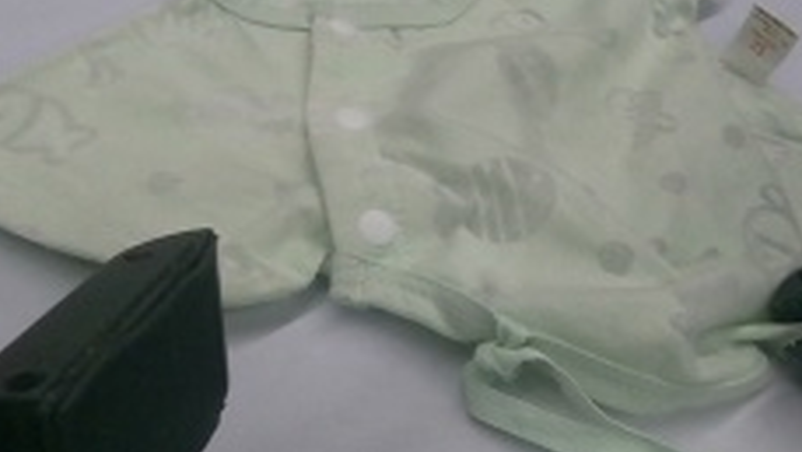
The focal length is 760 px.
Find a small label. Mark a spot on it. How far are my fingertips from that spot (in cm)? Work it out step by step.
Where the fingertips would meet: at (517, 274), depth ≈ 11.4 cm
Small label: at (761, 43), depth ≈ 27.5 cm
Forward = object depth - fingertip depth = 27.5 - 11.4 = 16.1 cm
Right of the fingertips ≈ 10.2 cm
Down from the fingertips ≈ -7.3 cm
Straight-line distance = √(forward² + right² + down²) = √(16.1² + 10.2² + (-7.3)²) = 20.4 cm
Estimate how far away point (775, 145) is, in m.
0.256
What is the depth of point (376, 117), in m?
0.209
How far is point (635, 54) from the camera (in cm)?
26.6
